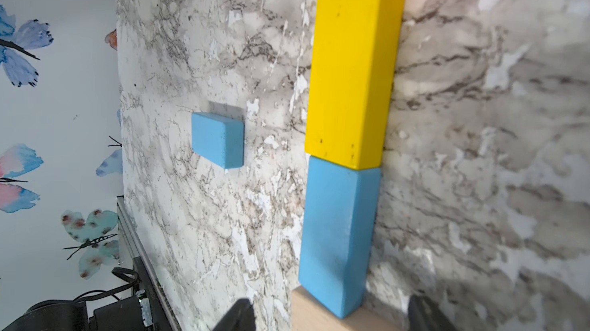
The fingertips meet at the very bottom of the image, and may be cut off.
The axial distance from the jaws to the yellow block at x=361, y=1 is 0.039 m.
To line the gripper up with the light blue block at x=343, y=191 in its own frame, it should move 0.006 m to the right and 0.033 m up.
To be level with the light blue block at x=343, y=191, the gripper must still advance 0.024 m.
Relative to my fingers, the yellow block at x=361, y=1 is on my right.
